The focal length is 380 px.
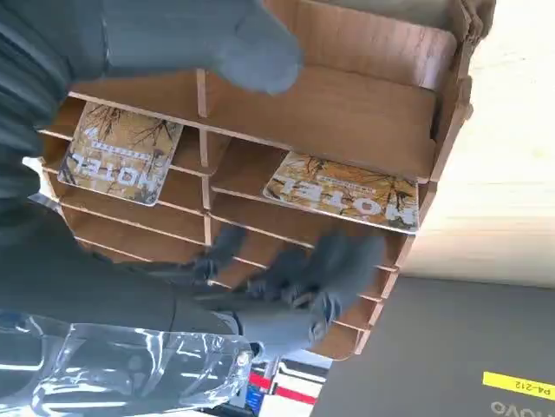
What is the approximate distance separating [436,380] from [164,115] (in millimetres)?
316

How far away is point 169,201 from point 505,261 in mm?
303

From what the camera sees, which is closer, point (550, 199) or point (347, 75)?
point (347, 75)

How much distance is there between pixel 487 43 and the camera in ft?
0.587

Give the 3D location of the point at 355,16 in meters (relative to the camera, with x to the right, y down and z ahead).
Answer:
(0.037, -0.091, 0.177)

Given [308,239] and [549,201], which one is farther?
[549,201]

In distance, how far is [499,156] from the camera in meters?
0.236

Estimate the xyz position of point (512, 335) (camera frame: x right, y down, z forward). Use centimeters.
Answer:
(21.4, 11.6, 32.8)

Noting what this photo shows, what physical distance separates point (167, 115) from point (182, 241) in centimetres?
9.8

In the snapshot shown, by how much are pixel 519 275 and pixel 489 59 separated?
0.247 m

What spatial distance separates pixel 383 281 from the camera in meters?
0.197

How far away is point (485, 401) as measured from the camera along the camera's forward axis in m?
0.298

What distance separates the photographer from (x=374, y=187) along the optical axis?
14.4 cm

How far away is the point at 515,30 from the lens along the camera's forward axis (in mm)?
170

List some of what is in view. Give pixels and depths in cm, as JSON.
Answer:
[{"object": "card", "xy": [343, 192], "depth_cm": 13.8}]

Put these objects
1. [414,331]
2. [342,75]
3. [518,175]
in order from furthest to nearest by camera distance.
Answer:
[414,331] > [518,175] > [342,75]

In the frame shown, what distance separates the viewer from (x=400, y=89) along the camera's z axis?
17.9cm

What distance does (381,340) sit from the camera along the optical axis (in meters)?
0.376
